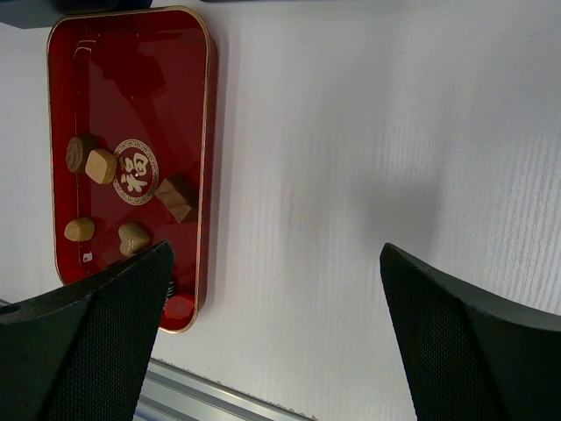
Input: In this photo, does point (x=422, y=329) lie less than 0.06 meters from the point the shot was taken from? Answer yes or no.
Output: no
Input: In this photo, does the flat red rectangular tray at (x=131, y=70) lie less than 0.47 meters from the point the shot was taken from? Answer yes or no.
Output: yes
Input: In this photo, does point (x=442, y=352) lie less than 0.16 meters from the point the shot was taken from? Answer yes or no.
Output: yes
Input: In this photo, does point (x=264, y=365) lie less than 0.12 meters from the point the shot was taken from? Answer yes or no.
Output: no
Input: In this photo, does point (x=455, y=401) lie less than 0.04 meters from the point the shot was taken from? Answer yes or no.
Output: no
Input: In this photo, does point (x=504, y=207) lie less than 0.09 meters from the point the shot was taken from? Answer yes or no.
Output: no
